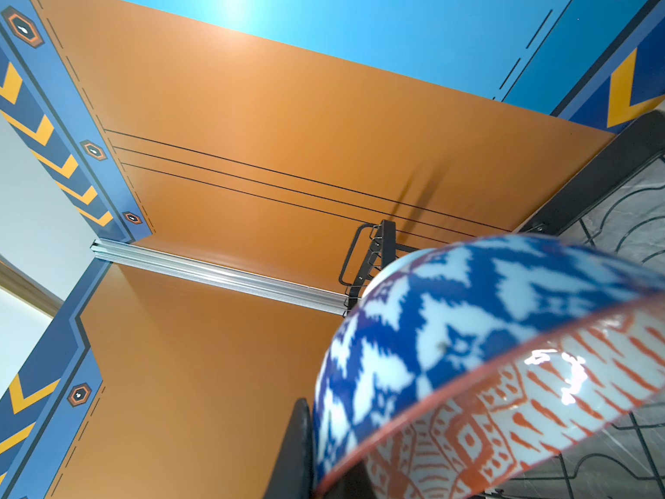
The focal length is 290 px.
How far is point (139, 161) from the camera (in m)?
0.563
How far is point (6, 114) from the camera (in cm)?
52.4
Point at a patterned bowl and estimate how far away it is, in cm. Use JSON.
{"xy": [516, 337], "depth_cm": 4.8}
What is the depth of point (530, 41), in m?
0.317
